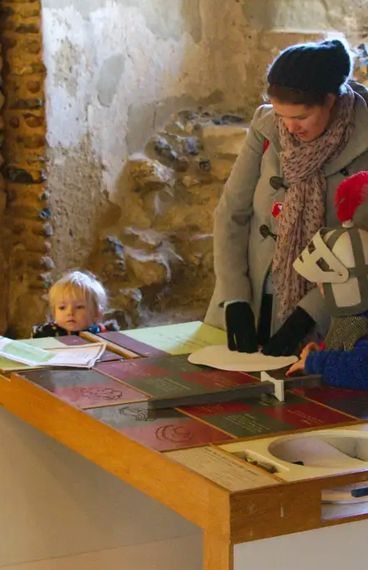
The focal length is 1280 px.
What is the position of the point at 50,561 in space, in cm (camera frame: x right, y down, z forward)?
(-38, 79, 370)

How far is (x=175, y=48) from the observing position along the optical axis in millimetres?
6274

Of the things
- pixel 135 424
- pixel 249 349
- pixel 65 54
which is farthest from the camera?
pixel 65 54

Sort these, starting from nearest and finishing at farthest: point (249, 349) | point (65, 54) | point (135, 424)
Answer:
point (135, 424) < point (249, 349) < point (65, 54)

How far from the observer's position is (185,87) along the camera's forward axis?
20.9ft

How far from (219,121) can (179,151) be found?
32 cm

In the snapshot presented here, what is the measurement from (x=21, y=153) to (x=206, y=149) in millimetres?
982

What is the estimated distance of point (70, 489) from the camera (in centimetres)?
369

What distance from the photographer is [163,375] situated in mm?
3294

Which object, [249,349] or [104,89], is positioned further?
[104,89]

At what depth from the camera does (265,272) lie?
12.3 ft

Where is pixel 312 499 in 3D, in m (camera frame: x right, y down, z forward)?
(0.25, 0.41, 2.46)

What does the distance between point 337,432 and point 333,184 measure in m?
1.00

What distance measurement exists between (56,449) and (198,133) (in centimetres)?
288

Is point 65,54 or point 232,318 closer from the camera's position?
point 232,318

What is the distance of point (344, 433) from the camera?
2.75 meters

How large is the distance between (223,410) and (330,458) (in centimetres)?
36

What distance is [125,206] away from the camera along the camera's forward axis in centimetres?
612

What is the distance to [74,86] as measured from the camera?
5.76 metres

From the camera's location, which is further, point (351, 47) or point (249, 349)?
point (351, 47)

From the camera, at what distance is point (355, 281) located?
3126 mm

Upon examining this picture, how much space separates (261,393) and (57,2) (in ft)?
9.90

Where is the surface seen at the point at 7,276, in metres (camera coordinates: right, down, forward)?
(-0.79, -0.04, 5.80)
